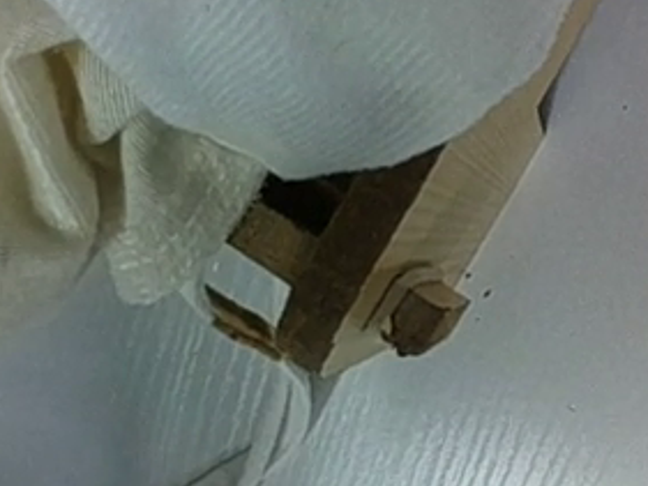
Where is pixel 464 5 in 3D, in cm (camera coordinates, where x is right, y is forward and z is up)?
(1.6, 8.5, 2.7)

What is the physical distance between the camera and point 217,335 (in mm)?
244

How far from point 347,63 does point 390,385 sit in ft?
0.499

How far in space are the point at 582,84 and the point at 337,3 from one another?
0.478 feet

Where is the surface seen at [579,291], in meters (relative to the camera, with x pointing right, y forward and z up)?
(0.070, 0.209, -0.013)

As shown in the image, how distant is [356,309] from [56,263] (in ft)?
0.148

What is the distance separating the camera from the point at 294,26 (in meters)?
0.085

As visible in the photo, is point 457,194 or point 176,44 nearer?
point 176,44

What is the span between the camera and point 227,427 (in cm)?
24.3

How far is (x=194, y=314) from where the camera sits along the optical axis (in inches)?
9.71

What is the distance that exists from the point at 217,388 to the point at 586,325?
113 millimetres

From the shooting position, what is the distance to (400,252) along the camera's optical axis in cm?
12.2

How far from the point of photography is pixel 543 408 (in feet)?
0.697

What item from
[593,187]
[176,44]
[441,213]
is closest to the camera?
[176,44]

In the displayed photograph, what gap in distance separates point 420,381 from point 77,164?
0.142 meters

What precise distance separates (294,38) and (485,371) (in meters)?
0.153

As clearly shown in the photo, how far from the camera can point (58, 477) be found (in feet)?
0.865

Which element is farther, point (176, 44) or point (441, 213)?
point (441, 213)

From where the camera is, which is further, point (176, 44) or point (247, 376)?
point (247, 376)

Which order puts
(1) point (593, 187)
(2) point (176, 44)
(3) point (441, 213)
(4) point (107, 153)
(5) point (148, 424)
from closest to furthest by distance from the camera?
(2) point (176, 44), (4) point (107, 153), (3) point (441, 213), (1) point (593, 187), (5) point (148, 424)

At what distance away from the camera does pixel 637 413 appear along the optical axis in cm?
20.4

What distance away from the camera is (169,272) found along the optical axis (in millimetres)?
124

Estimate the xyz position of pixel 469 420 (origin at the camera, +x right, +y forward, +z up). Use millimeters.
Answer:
(42, 219, -50)
